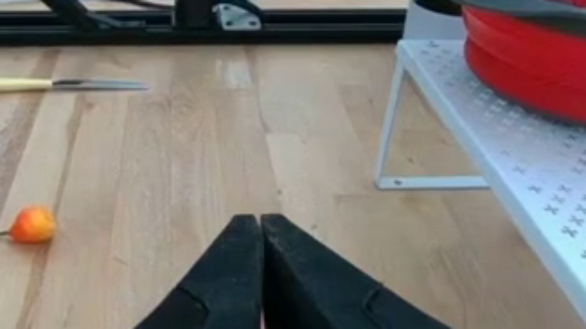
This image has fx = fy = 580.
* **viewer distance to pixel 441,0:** 67.4 centimeters
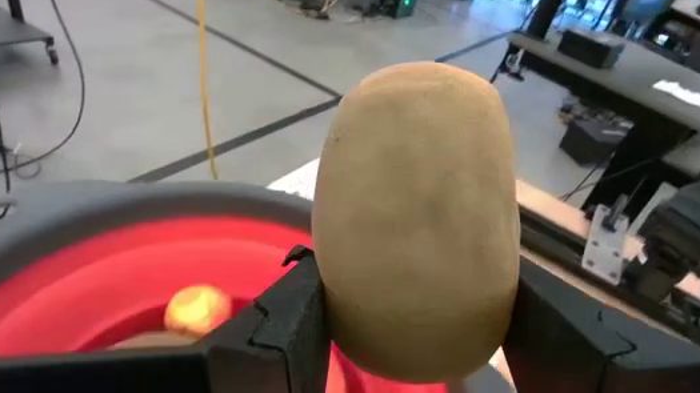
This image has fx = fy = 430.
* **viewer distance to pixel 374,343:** 9.0 centimeters
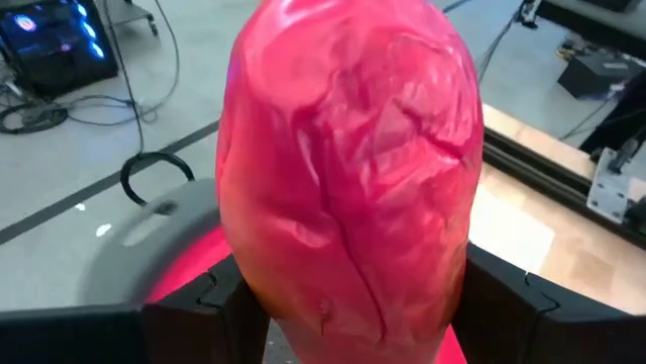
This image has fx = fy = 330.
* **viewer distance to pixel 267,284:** 7.2 centimeters
